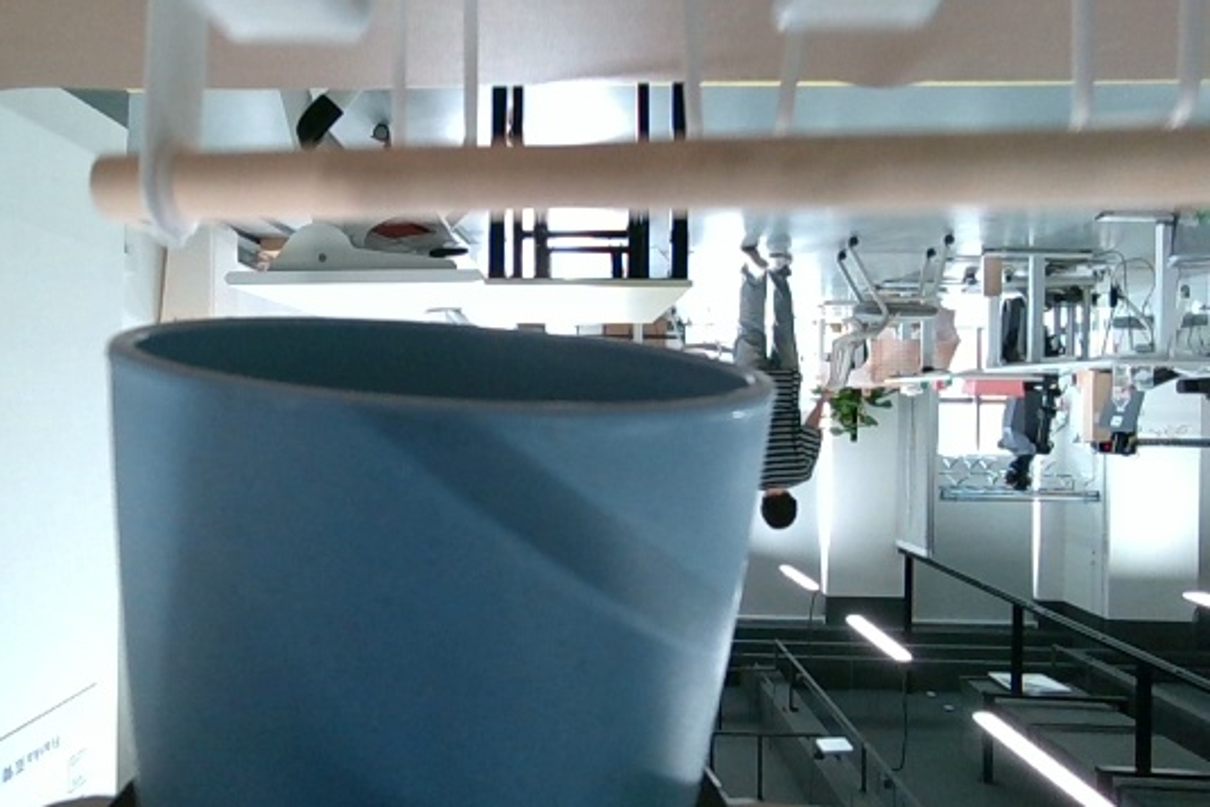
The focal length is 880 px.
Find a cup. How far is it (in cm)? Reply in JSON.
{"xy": [433, 559], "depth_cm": 7.6}
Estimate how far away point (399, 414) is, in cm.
7.3
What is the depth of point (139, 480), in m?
0.087
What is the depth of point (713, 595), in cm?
9.1
